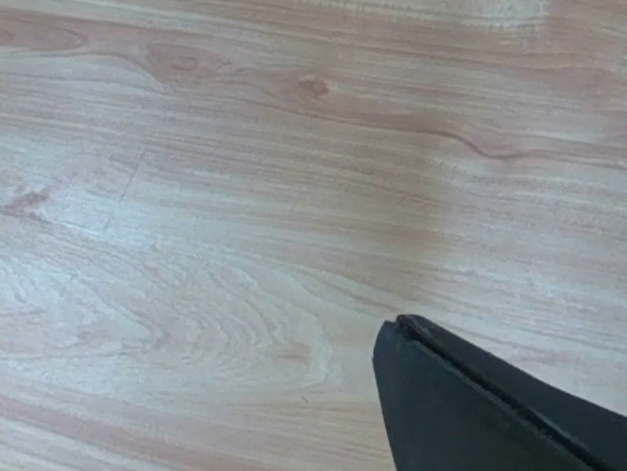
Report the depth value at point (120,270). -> about 329 mm
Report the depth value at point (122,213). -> about 326 mm
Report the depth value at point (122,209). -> about 326 mm
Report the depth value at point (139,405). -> about 333 mm
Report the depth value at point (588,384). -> about 322 mm
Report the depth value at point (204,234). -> about 325 mm
